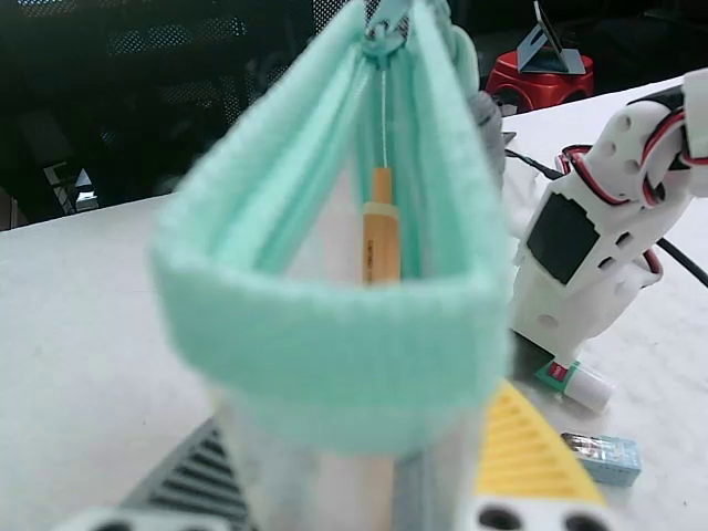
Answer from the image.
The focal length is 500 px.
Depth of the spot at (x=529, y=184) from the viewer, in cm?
Roughly 51.1 centimetres.
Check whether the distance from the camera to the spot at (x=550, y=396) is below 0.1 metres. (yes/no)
No.
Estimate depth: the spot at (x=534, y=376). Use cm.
Roughly 33.7 centimetres.
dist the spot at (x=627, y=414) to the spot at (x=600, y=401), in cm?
Roughly 1.8 centimetres.
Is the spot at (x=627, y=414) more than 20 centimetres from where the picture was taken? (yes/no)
Yes.
